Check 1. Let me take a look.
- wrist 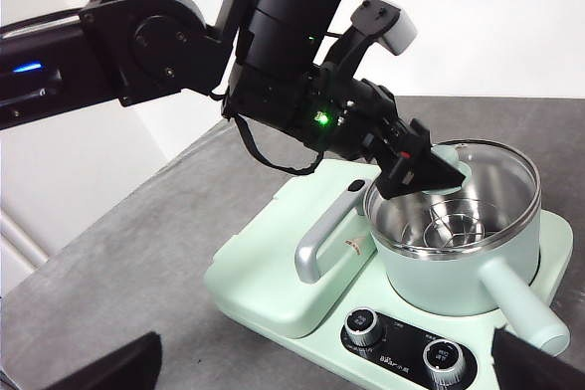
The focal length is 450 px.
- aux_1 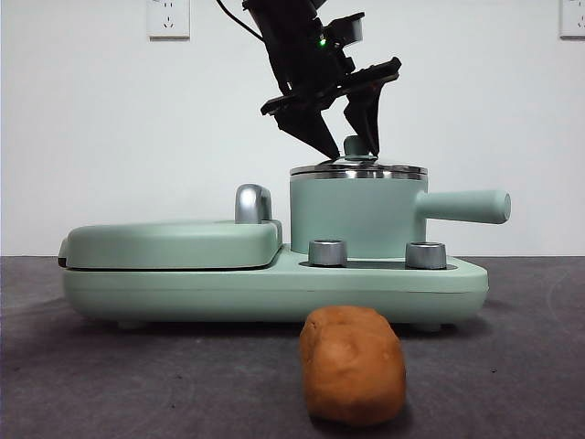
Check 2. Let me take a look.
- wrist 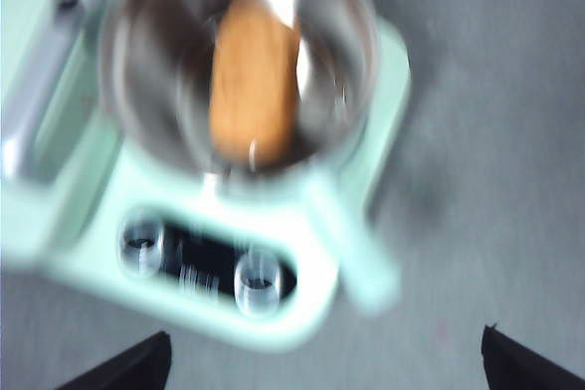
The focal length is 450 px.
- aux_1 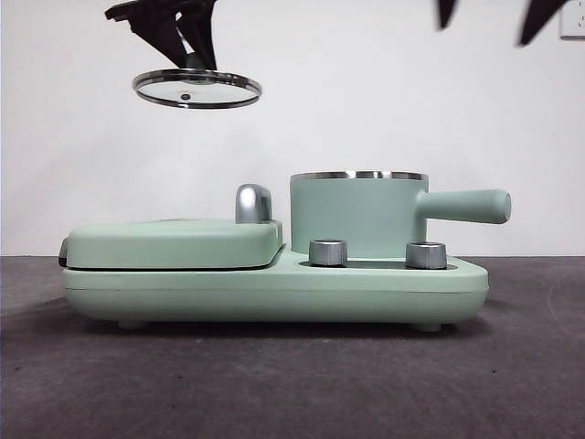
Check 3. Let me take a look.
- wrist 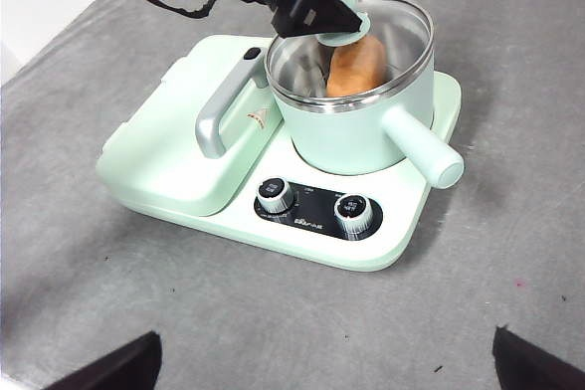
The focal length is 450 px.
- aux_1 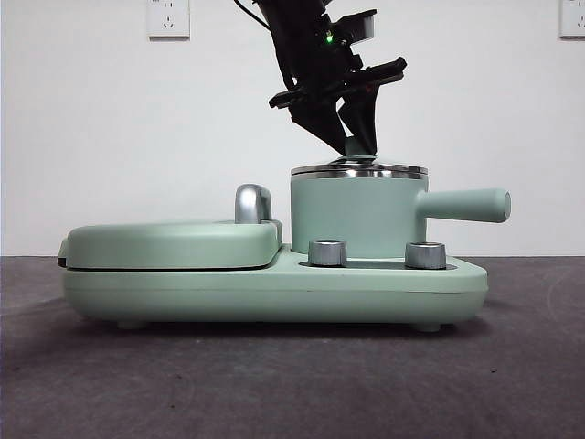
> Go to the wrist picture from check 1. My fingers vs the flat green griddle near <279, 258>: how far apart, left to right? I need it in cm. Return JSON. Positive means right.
{"right_cm": -5.3}
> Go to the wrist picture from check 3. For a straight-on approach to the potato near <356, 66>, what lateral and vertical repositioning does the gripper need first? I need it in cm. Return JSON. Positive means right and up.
{"right_cm": 2.8, "up_cm": 6.9}
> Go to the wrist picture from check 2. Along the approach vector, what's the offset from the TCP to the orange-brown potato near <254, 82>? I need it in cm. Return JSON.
{"result_cm": 16.2}
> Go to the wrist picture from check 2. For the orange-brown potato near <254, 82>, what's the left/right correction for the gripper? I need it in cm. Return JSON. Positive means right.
{"right_cm": -4.1}
